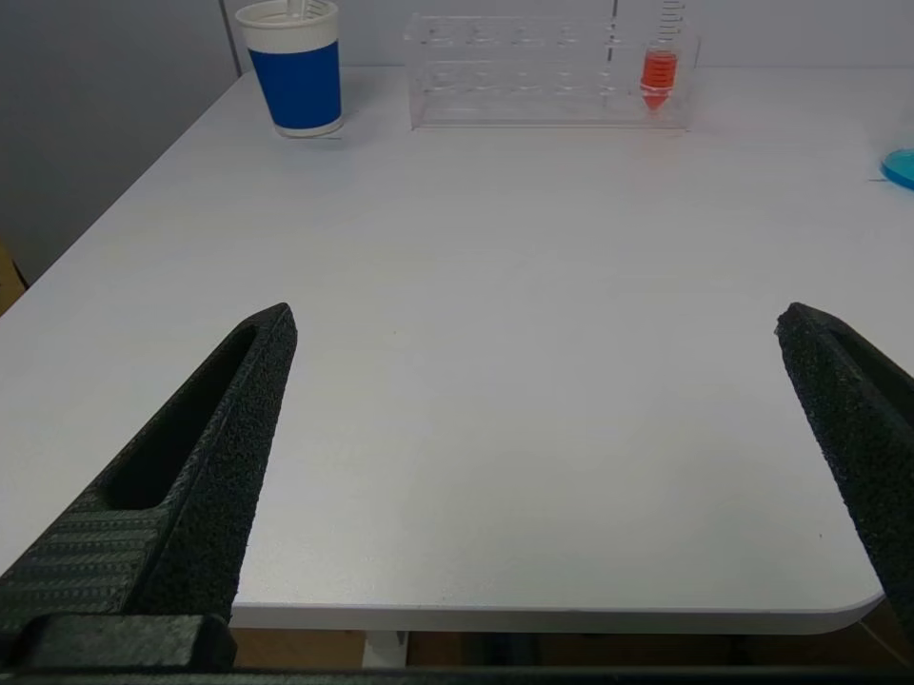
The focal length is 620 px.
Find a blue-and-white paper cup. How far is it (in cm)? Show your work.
Pixel: (290, 41)
Edges: (255, 70), (339, 66)
Apparent size = sqrt((339 - 255)**2 + (70 - 66)**2) = 84 px
Real size ~ 6.6 cm
Depth = focal length * real size / apparent size = 620 * 6.6 / 84 = 48.7 cm
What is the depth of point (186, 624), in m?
0.06
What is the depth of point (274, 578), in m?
0.22
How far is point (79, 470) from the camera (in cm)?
25.8
